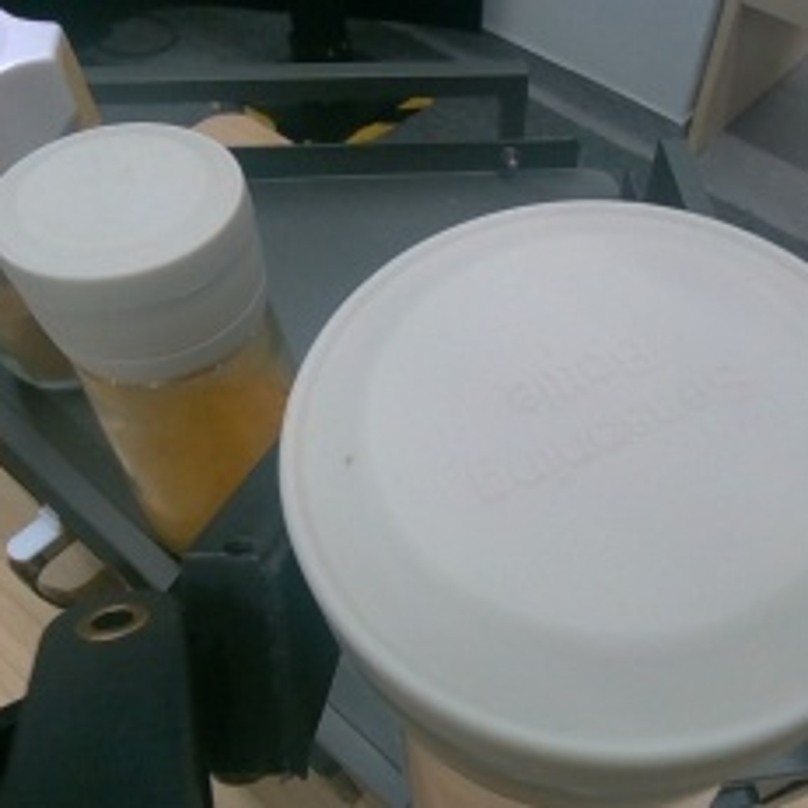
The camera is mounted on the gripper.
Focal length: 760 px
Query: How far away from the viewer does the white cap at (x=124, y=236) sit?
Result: 163 mm
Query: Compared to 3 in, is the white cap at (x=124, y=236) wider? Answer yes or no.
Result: no
